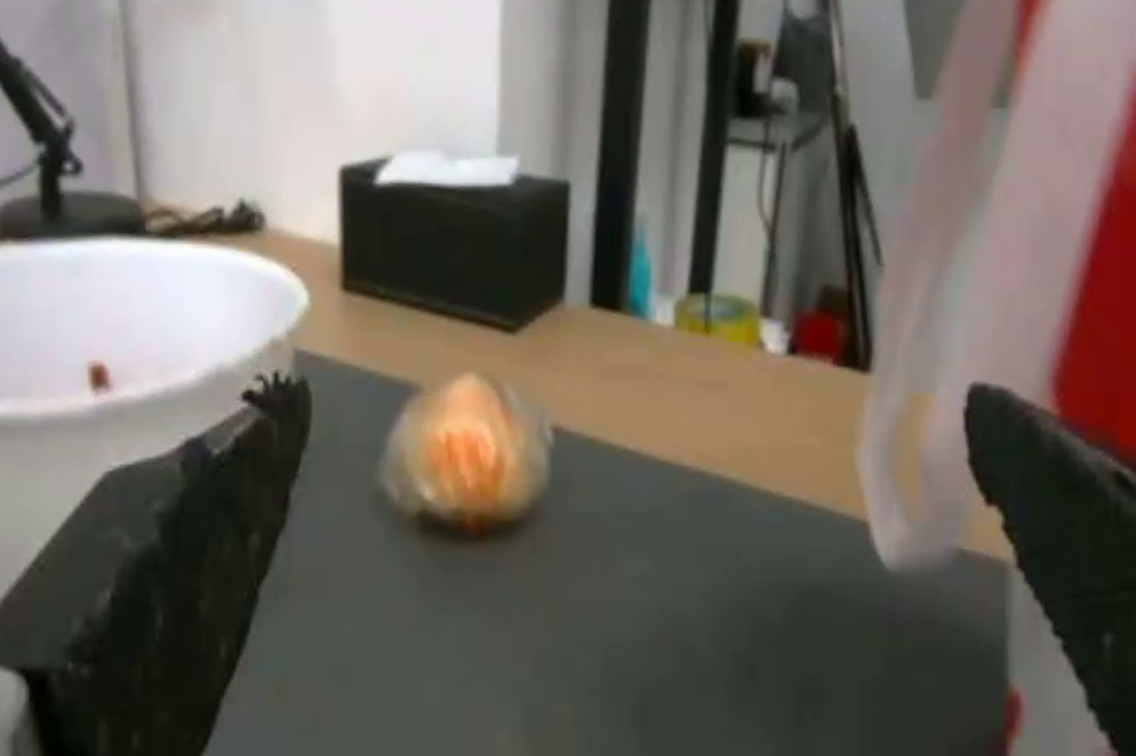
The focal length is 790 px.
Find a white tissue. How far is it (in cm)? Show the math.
Location: (436, 169)
Edge pixels: (381, 167), (518, 171)
Size in pixels = sqrt((518 - 381)**2 + (171 - 167)**2) = 137 px
Real size ~ 13.0 cm
Distance = focal length * real size / size in pixels = 790 * 13.0 / 137 = 75.0 cm
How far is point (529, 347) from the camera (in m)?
0.708
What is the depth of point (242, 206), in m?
0.948
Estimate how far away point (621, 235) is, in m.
0.970
